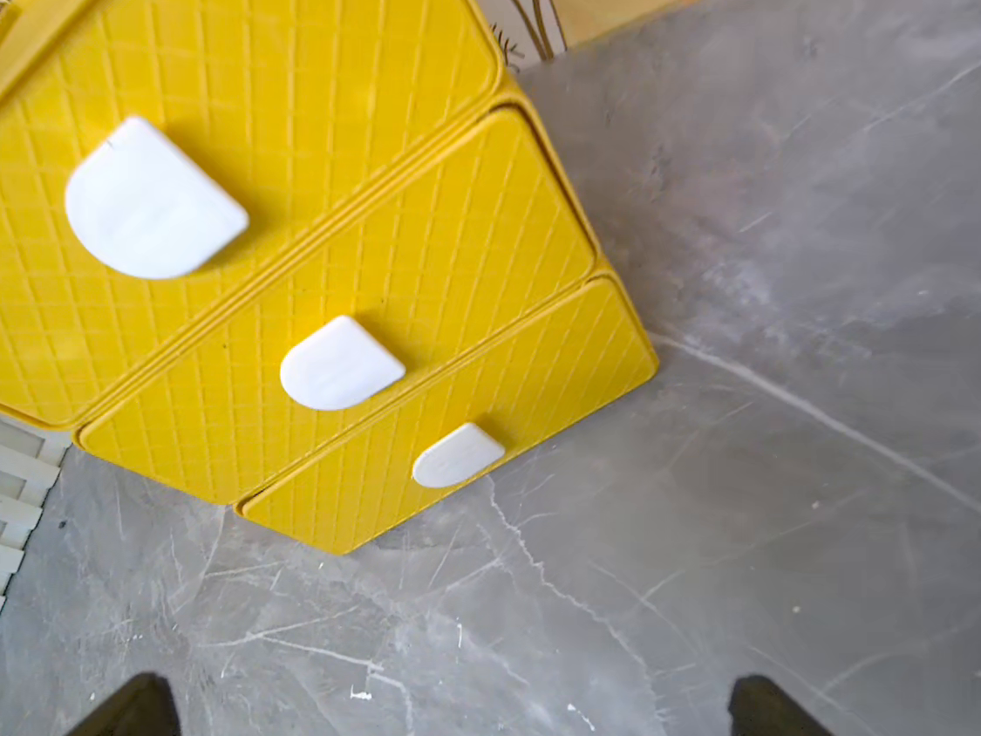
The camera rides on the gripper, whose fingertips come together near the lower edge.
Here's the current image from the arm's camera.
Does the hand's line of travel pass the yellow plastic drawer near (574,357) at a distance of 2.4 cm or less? No
